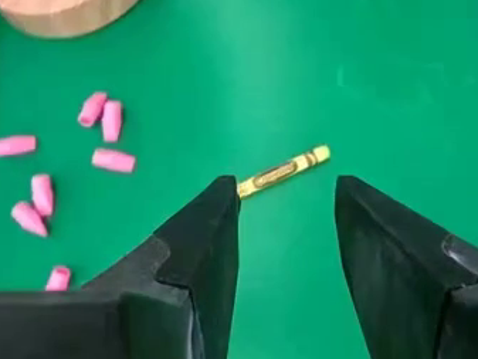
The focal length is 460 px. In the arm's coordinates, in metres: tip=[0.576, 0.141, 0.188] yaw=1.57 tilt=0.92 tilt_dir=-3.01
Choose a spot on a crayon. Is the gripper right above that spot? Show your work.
Crayon: at (281, 172)
Where the gripper would land: (317, 315)
Offset right in the picture ≈ -0.015 m
Offset up in the picture ≈ 0.079 m
Picture right, in the arm's axes = (cos(yaw), sin(yaw)) = (cos(1.57), sin(1.57)) = (0.001, 1.000)
Picture up, in the arm's axes = (-sin(yaw), cos(yaw)) = (-1.000, 0.001)
Move = offset right * picture right + offset up * picture up = -0.015 * (0.001, 1.000) + 0.079 * (-1.000, 0.001) = (-0.079, -0.015) m
Target = tip + move = (0.576, 0.141) + (-0.079, -0.015) = (0.497, 0.126) m
Length of the move = sqrt((-0.079)^2 + (-0.015)^2) = 0.080 m
Lined up (within 0.02 m)? 0.080 >= 0.02, so no
